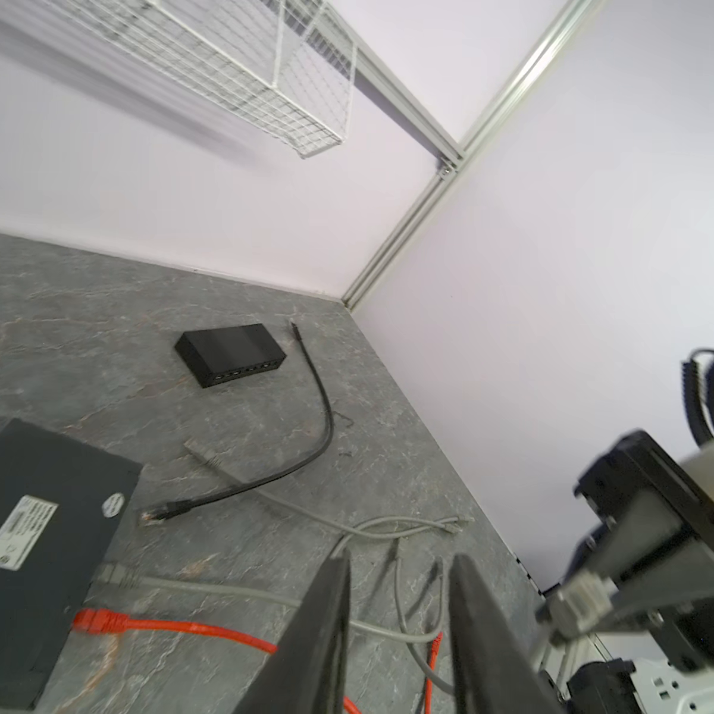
Hey, how would you shift the white label @ (11, 546) so it ends up where the red plug @ (94, 620) is? Use the camera's left/right, up/down and forward/back. Round it.
Answer: 5 centimetres right; 5 centimetres down; 1 centimetre forward
which way should the small round sticker move sideways to be horizontally centered in the image? one word please.
Answer: Right
Moving the gripper 10 centimetres ahead, are its fingertips carried past the small round sticker? True or false?
Answer: False
With respect to the picture, does the small round sticker head down or up to reach the red plug?
Answer: Down
